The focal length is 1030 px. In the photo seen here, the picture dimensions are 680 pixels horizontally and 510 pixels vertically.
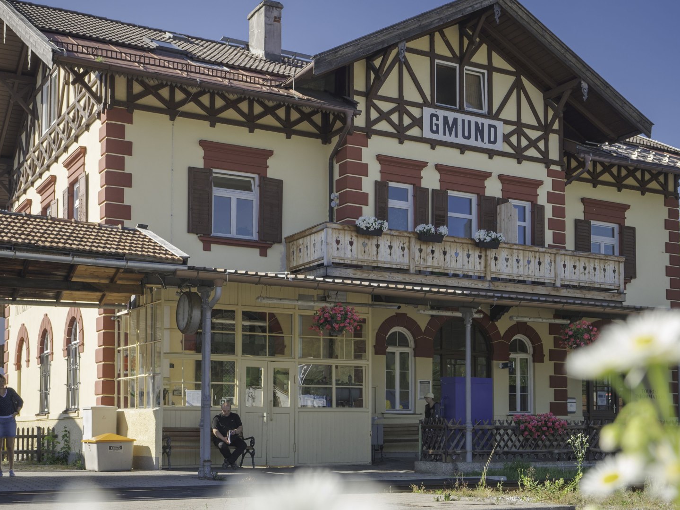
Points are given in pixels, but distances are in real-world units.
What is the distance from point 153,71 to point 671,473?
59.0 feet

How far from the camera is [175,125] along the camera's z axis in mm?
19843

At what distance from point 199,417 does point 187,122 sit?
228 inches

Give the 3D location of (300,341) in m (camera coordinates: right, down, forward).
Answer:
(-0.75, 1.63, 19.50)

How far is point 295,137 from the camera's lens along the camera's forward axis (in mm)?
21329

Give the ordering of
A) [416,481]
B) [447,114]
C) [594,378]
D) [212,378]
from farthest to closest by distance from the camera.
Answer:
[447,114] > [212,378] > [416,481] > [594,378]

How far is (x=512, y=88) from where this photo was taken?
77.4 feet

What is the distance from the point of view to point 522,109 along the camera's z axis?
931 inches

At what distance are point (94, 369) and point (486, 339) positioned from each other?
347 inches

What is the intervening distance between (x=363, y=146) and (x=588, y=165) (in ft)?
19.5

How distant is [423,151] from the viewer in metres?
22.2

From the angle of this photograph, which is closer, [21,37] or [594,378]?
[594,378]

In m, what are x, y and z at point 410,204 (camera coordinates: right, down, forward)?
(1.49, -1.07, 22.05)

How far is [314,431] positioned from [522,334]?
6.44 meters

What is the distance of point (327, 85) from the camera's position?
21843 mm

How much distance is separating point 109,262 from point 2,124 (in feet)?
41.7

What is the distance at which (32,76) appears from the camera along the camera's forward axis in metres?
24.8

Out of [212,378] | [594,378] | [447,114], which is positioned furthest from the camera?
[447,114]

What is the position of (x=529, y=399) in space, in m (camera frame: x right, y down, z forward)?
(4.31, 3.29, 23.61)

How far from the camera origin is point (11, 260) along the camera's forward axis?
52.5 feet

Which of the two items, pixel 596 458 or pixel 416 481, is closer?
pixel 416 481

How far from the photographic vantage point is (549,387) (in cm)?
2375

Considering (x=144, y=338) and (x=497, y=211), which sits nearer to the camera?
(x=144, y=338)
